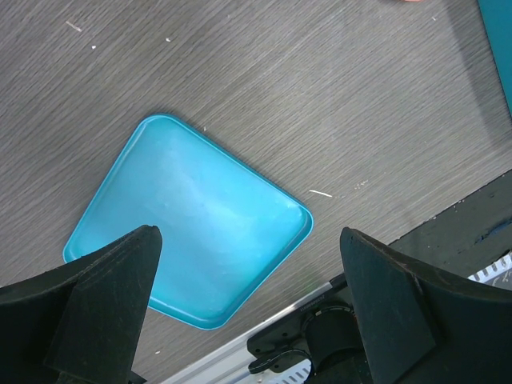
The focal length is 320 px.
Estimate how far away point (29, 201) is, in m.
0.281
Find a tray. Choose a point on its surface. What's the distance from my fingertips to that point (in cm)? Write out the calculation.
Where the fingertips would meet: at (249, 232), depth ~ 14.9 cm
Tray: at (228, 224), depth ~ 30.9 cm
Ahead = object depth - fingertip depth = 30.9 - 14.9 = 16.0 cm
Right of the fingertips ~ -2.4 cm
Down from the fingertips ~ 1.2 cm
Total distance = sqrt(ahead**2 + right**2 + down**2) = sqrt(16.0**2 + (-2.4)**2 + 1.2**2) = 16.2 cm
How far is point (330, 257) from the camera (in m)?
0.339
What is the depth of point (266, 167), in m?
0.288
